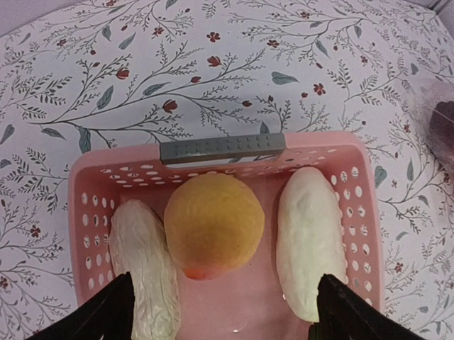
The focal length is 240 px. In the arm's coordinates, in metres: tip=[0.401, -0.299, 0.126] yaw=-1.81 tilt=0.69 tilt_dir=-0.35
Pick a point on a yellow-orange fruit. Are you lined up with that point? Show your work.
Yellow-orange fruit: at (213, 215)
Spot straight below the gripper: (218, 267)
Gap right in the image ≈ -0.003 m
Gap up in the image ≈ 0.034 m
Image right, in the arm's axes = (cos(yaw), sin(yaw)) = (cos(-1.81), sin(-1.81)) = (-0.237, -0.972)
Image up, in the arm's axes = (-sin(yaw), cos(yaw)) = (0.972, -0.237)
Move = gap right * image right + gap up * image up = -0.003 * (-0.237, -0.972) + 0.034 * (0.972, -0.237) = (0.034, -0.005) m
Target = tip + move = (0.401, -0.299) + (0.034, -0.005) = (0.435, -0.304) m
Length of the move = sqrt(0.034^2 + (-0.005)^2) = 0.034 m
Lined up (within 0.02 m)? 0.034 >= 0.02, so no
